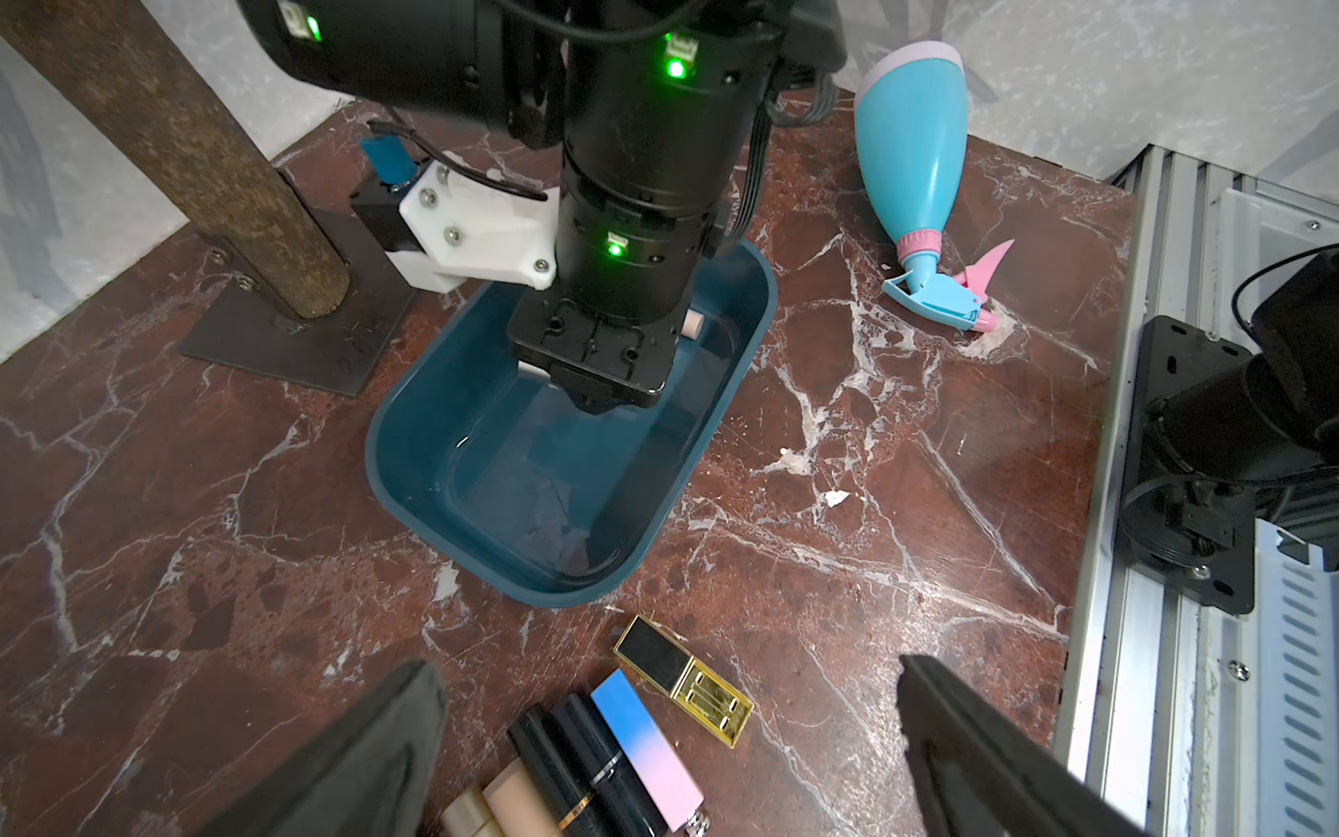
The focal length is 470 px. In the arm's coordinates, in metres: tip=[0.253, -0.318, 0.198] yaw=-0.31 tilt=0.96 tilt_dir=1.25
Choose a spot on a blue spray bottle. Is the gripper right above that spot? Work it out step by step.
Blue spray bottle: at (913, 88)
Where the gripper would land: (661, 681)
Error right in the image ≈ 0.192 m
Error up in the image ≈ 0.378 m
Image right, in the arm's axes = (cos(yaw), sin(yaw)) = (cos(-0.31), sin(-0.31)) = (0.952, -0.305)
Image up, in the arm's axes = (-sin(yaw), cos(yaw)) = (0.305, 0.952)
Move = error right × image right + error up × image up = 0.192 × (0.952, -0.305) + 0.378 × (0.305, 0.952) = (0.298, 0.301) m
Goal = tip + move = (0.253, -0.318) + (0.298, 0.301) = (0.551, -0.017) m
Length of the move = √(0.298² + 0.301²) = 0.424 m
Lined up (within 0.02 m)? 0.424 ≥ 0.02, so no
